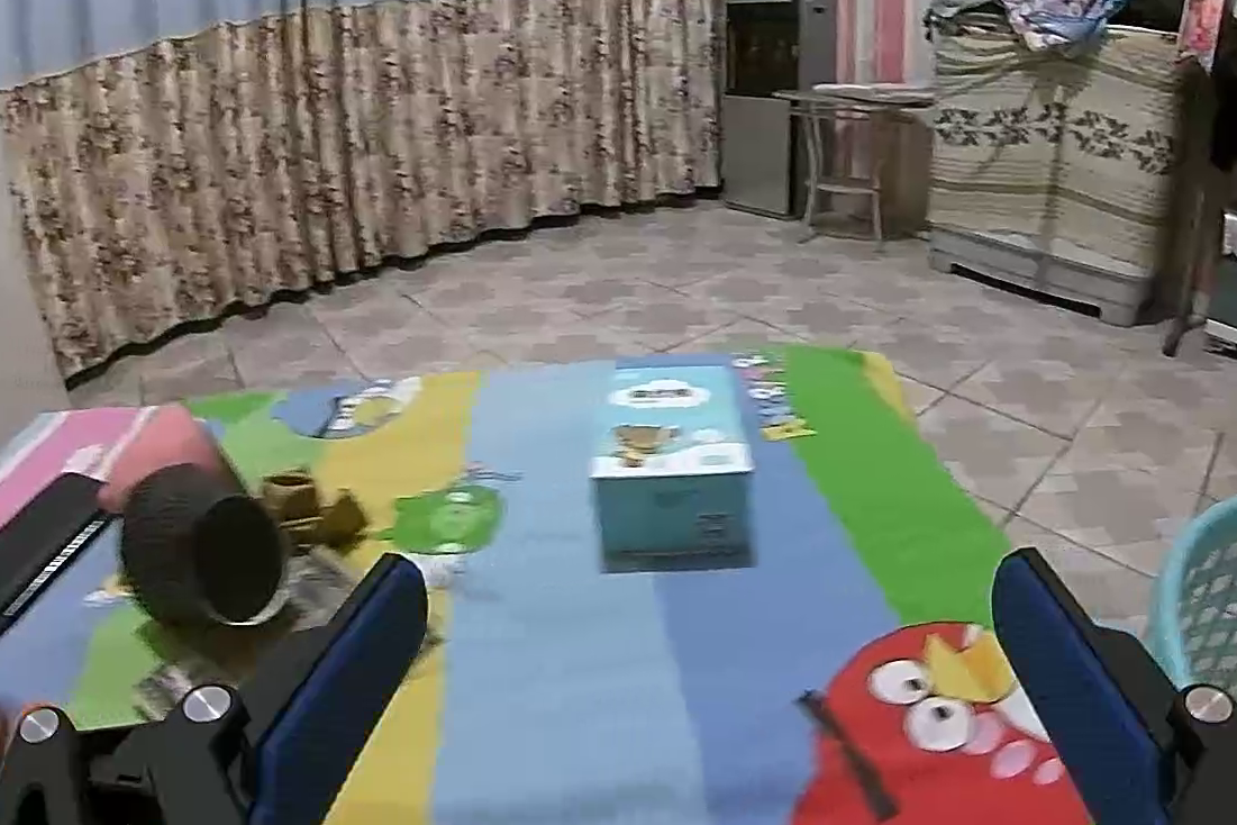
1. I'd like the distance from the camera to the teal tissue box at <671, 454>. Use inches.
Roughly 12.3 inches.
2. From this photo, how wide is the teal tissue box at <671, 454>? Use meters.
Roughly 0.071 meters.
